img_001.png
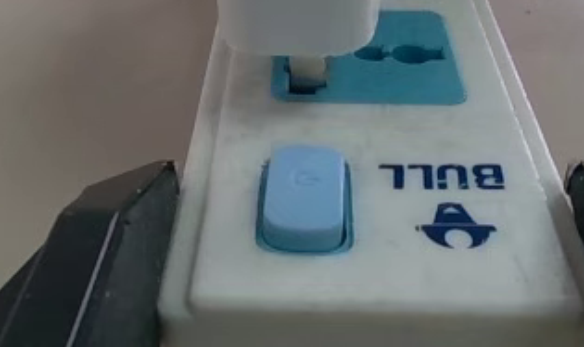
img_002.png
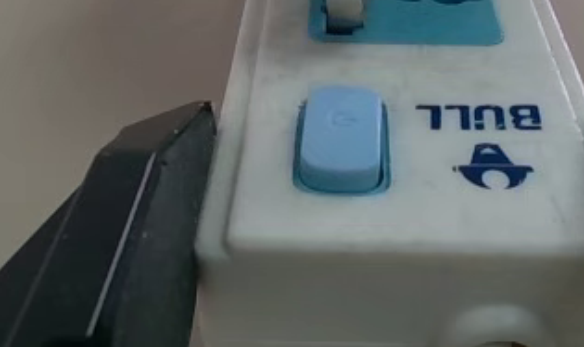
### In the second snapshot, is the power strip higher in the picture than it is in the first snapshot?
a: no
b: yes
b

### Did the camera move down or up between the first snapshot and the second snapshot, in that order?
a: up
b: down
b

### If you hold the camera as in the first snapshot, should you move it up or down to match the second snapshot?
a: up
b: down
b

